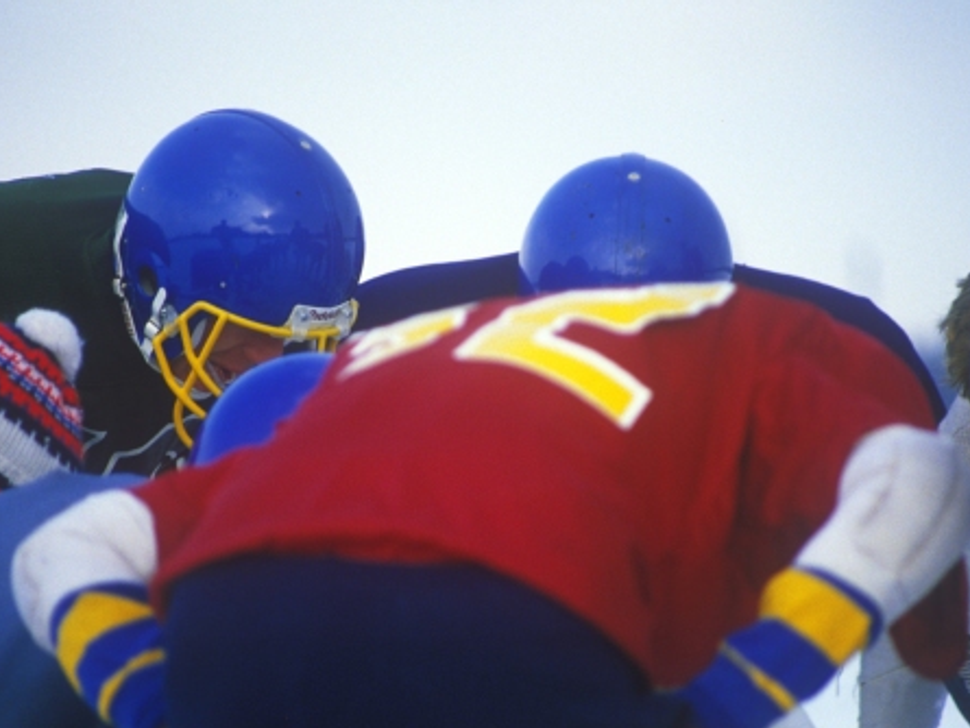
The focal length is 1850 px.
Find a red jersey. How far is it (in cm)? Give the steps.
Pixel: (567, 454)
Edges: (142, 493), (927, 421)
Apparent span = √((927 - 142)² + (493 - 421)²) = 788 px
True span ≈ 55.8 cm
Depth = focal length · true span / apparent span = 1850 · 55.8 / 788 = 131.0 cm
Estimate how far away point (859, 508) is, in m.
1.26
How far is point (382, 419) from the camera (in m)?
1.28
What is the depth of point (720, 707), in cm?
124.5
